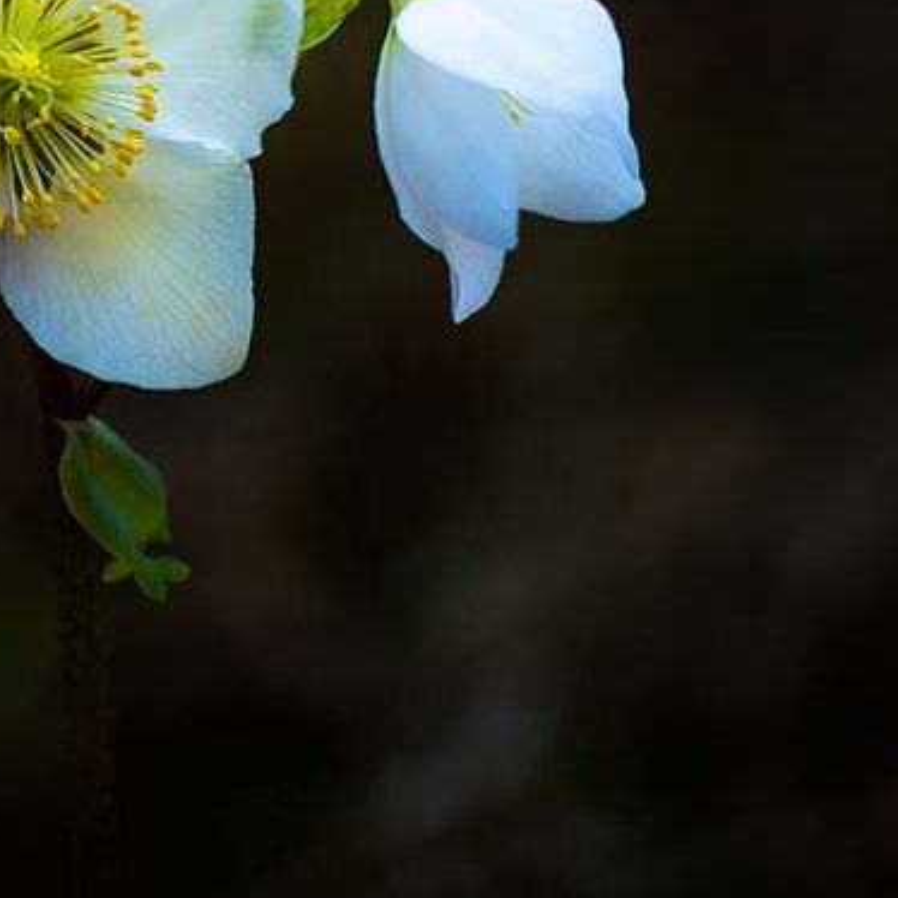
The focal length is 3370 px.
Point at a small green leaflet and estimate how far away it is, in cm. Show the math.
Pixel: (118, 505)
Endpoints: (78, 423), (164, 596)
Size in pixels = √((164 − 78)² + (596 − 423)²) = 193 px
Real size ≈ 1.9 cm
Depth = focal length × real size ÷ size in pixels = 3370 × 1.9 ÷ 193 = 33.2 cm
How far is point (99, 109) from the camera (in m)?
0.339
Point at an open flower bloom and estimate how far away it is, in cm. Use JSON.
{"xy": [6, 90], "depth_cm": 33.8}
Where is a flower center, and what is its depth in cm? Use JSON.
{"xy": [13, 90], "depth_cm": 33.7}
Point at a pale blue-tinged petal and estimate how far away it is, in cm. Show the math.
Pixel: (447, 169)
Endpoints: (399, 39), (488, 301)
Size in pixels = √((488 − 399)² + (301 − 39)²) = 277 px
Real size ≈ 2.7 cm
Depth = focal length × real size ÷ size in pixels = 3370 × 2.7 ÷ 277 = 32.8 cm
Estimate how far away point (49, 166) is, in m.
0.339
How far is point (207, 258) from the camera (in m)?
0.330
